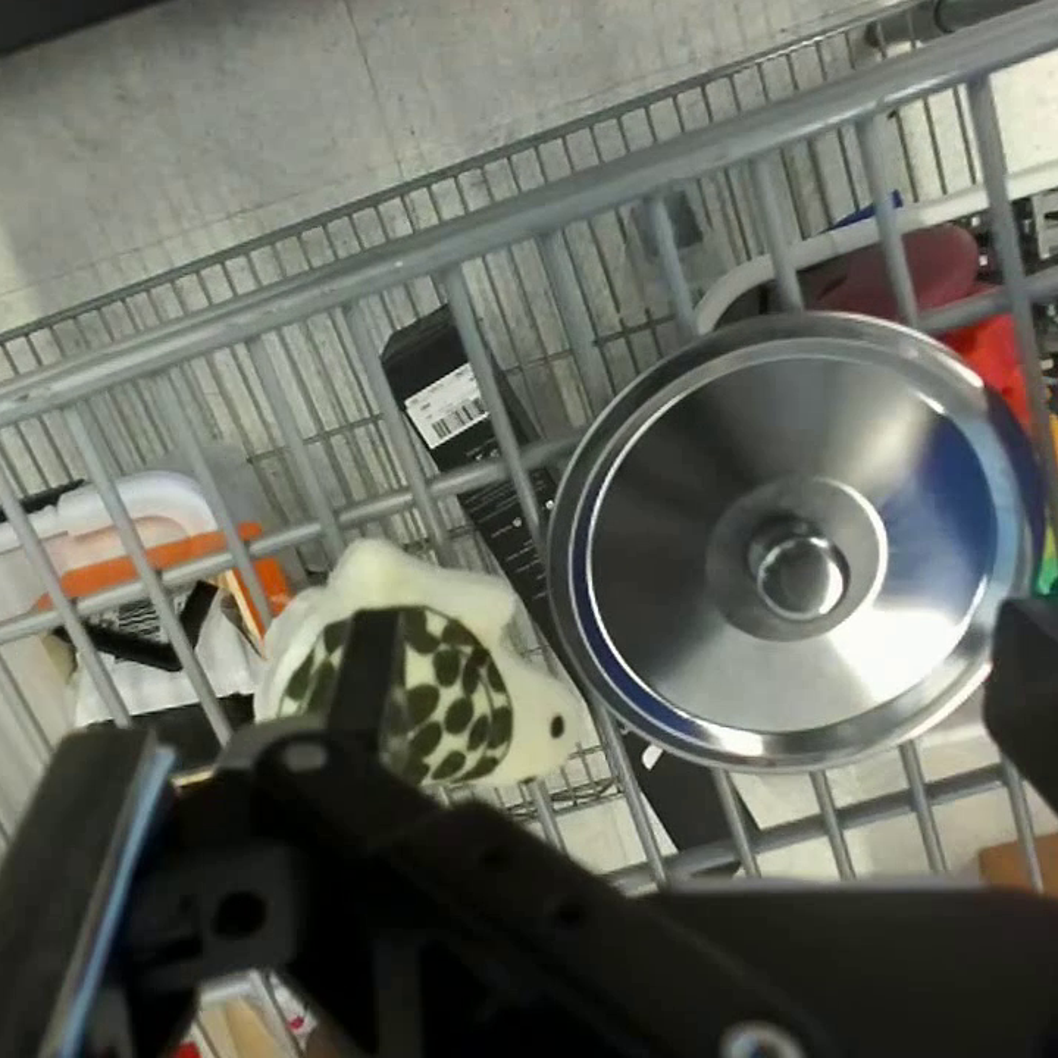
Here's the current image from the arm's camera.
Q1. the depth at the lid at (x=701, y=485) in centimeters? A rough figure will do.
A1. The z-distance from the camera to the lid at (x=701, y=485) is 21 centimetres.

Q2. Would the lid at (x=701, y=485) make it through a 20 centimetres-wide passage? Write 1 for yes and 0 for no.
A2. 1

